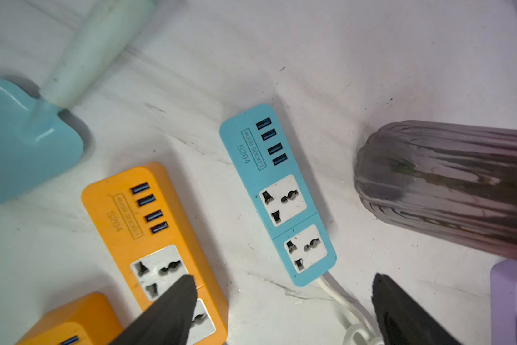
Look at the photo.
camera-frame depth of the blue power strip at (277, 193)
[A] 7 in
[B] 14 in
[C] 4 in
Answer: [A]
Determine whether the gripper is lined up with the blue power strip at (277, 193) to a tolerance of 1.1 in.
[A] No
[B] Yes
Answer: [B]
